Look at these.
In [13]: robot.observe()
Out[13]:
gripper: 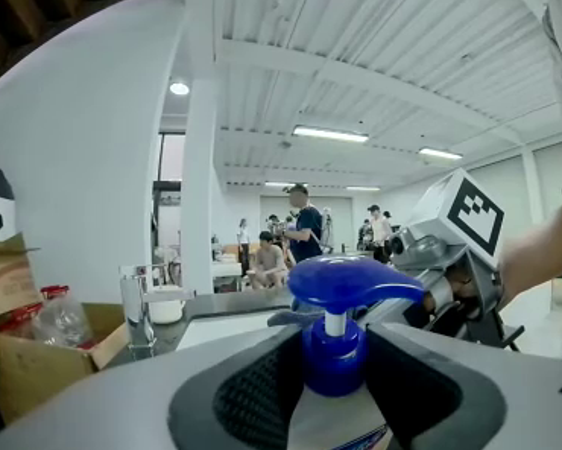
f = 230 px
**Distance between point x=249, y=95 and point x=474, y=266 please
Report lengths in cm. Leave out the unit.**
303

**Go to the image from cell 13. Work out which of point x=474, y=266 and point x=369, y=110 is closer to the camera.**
point x=474, y=266

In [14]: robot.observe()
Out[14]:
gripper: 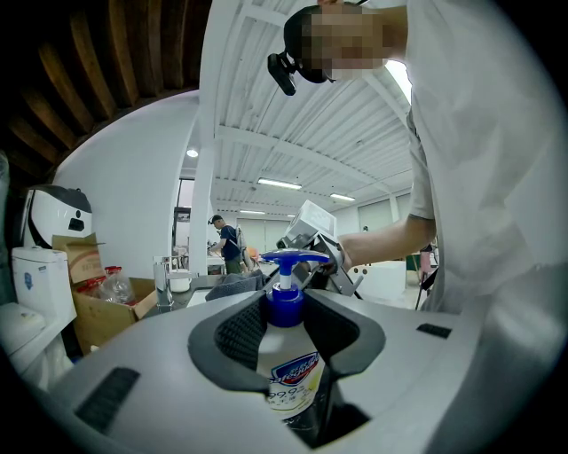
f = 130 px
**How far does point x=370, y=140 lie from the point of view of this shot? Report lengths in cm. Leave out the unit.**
199

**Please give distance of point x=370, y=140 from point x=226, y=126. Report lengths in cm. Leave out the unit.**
254

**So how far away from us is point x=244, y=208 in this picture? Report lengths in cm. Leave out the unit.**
430

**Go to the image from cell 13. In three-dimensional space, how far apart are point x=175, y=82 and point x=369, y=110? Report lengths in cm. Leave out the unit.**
271

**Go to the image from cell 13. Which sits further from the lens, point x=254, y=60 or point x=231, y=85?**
point x=231, y=85

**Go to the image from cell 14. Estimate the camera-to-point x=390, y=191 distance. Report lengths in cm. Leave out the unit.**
385

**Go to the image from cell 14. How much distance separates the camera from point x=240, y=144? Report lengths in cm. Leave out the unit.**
217

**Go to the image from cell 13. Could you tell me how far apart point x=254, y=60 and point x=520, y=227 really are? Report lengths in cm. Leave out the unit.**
520

